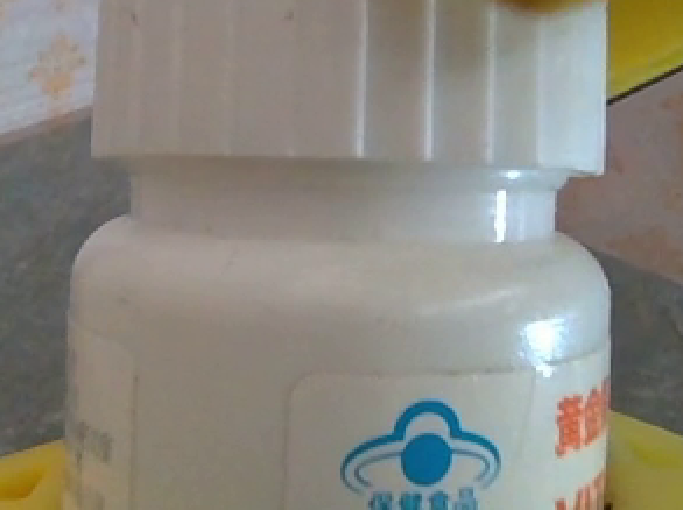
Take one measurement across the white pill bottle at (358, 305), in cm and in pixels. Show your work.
Real span: about 3.9 cm
Endpoints: (71, 305), (609, 305)
Apparent span = 609 - 71 = 538 px
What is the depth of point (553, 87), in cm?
6.1
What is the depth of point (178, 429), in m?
0.058
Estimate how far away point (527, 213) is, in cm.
6.3
